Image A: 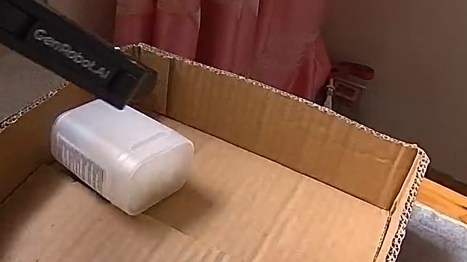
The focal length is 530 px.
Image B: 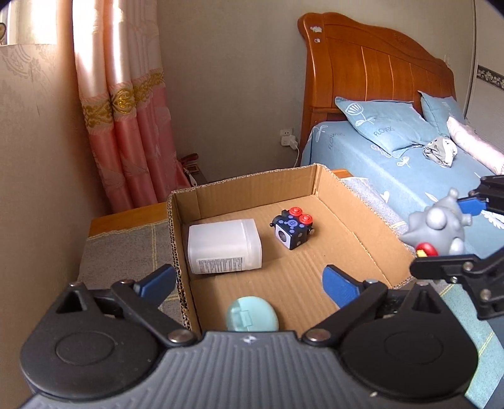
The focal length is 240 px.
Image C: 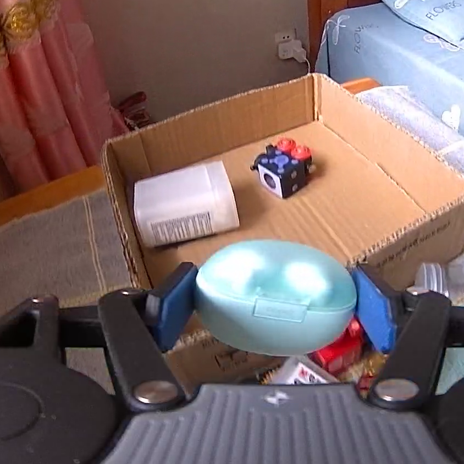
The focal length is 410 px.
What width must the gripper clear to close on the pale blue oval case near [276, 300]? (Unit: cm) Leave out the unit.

5.4

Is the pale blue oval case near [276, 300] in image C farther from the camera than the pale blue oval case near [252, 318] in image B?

No.

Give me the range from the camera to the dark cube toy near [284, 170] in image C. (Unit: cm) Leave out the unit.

37.5

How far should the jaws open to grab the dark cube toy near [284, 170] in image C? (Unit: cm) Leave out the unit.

5.5

